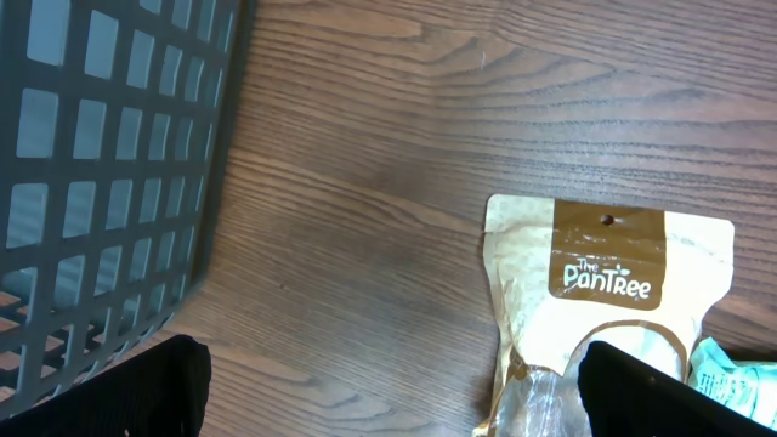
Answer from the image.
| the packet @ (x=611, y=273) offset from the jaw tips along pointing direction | 13.6 cm |
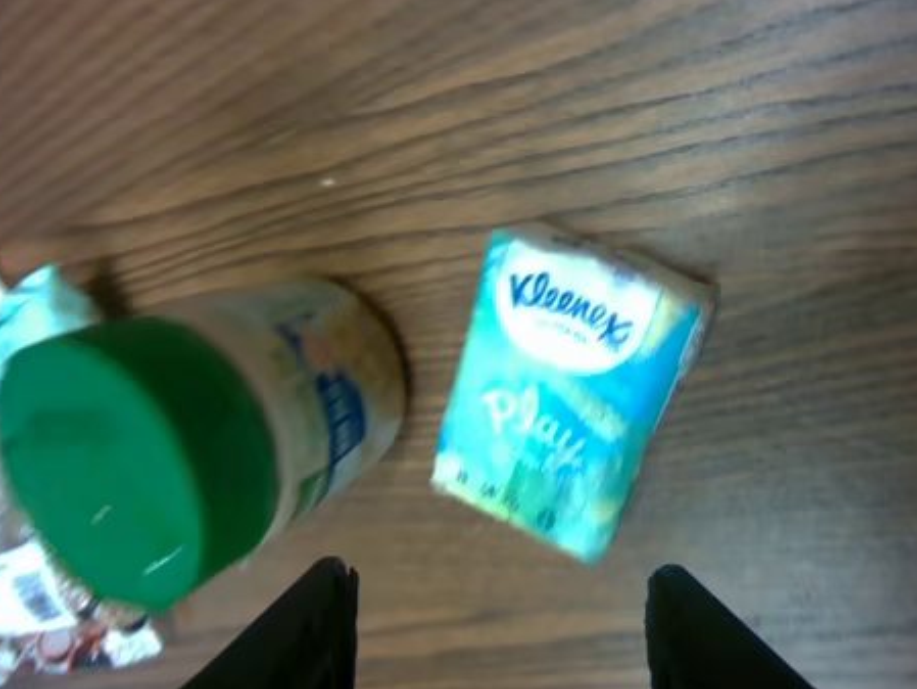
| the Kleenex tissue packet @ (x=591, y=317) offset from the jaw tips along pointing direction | 6.6 cm |
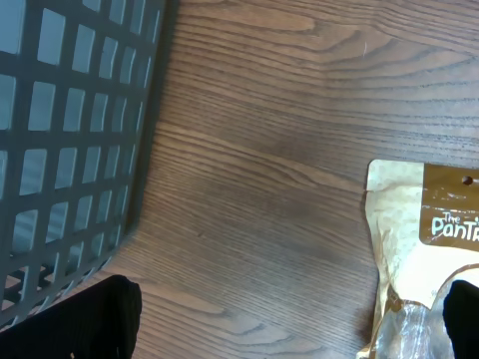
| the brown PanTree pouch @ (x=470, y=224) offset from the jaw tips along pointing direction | 13.6 cm |
